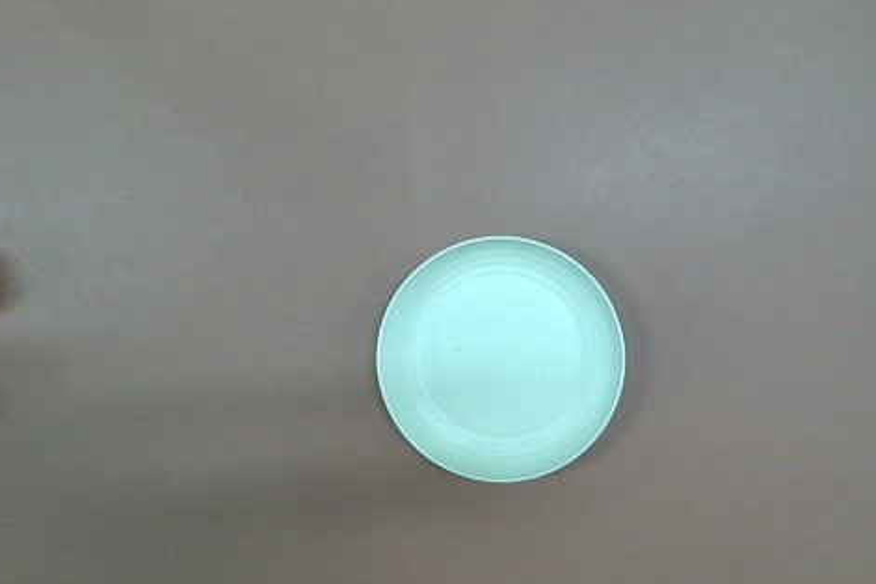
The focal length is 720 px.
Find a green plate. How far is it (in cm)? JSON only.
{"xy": [501, 333], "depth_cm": 65.9}
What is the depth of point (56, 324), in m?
0.673
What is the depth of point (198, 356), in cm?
67.4
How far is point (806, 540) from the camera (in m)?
0.684
